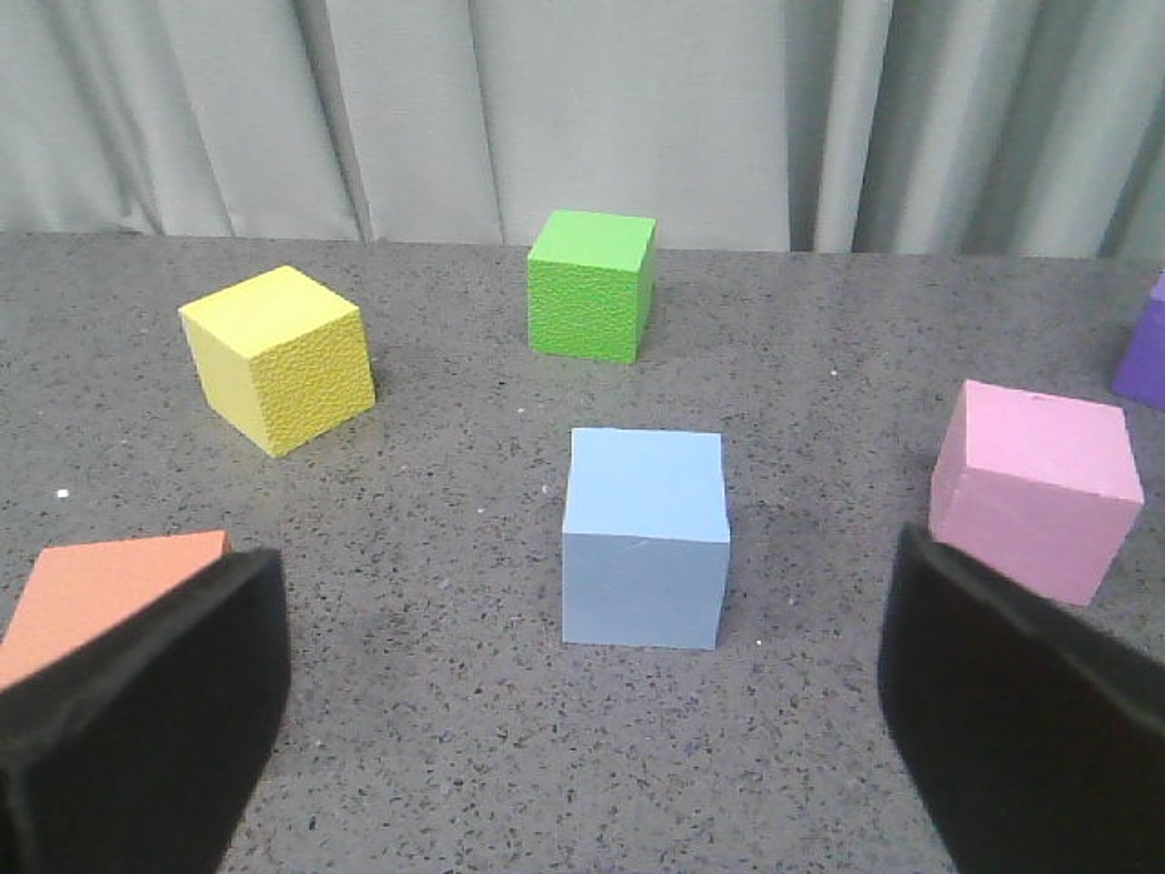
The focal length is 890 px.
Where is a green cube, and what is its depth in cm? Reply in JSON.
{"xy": [592, 259], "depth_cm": 47.1}
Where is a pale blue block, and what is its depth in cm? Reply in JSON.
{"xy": [645, 523], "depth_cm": 31.6}
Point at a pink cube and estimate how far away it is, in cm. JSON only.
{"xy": [1038, 496], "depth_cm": 34.0}
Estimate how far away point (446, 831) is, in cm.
29.1
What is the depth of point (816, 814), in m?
0.296
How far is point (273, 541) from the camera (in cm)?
39.1
